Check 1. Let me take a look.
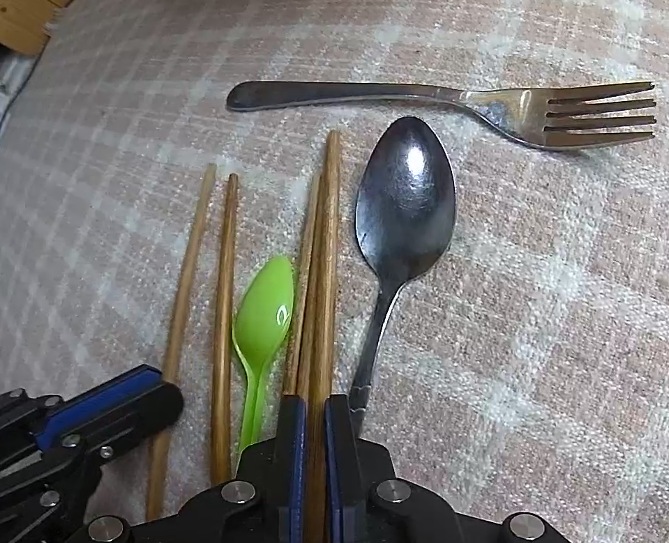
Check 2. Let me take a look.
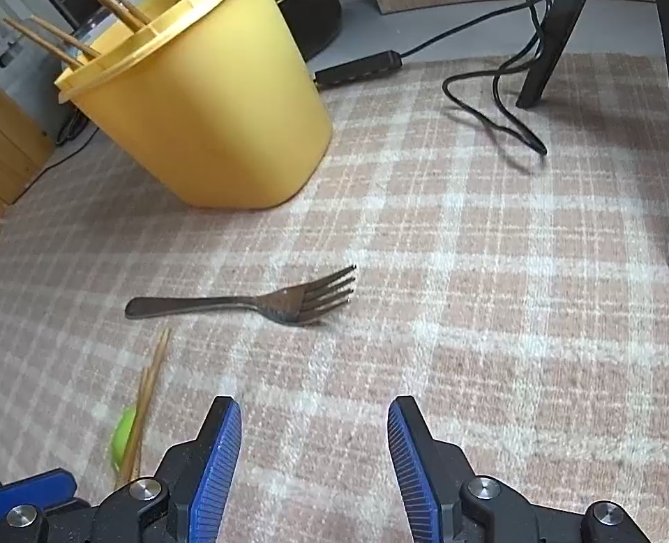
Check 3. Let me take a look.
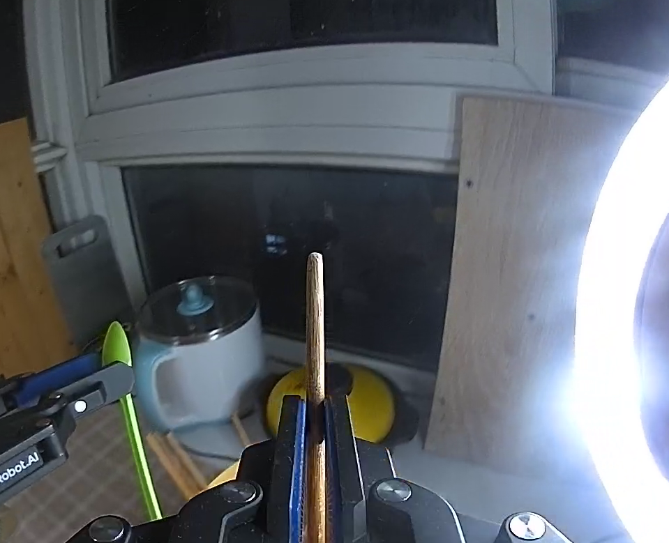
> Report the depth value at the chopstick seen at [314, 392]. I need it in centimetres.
Approximately 11.4 cm.
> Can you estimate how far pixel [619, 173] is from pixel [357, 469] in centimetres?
Approximately 15.4 cm.
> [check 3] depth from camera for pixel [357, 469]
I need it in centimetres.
Approximately 8.2 cm.
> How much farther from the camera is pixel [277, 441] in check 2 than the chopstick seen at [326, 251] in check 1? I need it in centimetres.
4.0 cm.
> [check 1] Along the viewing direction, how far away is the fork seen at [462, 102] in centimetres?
Approximately 13.3 cm.
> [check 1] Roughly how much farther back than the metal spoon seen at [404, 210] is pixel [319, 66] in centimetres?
Approximately 5.0 cm.
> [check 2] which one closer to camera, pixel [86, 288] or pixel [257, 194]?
Pixel [257, 194].
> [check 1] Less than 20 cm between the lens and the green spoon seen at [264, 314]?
Yes.
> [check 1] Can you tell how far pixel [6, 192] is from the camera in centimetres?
Approximately 33.7 cm.
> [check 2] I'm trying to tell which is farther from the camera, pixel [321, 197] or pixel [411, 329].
Pixel [321, 197].
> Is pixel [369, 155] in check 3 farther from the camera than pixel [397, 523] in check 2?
Yes.
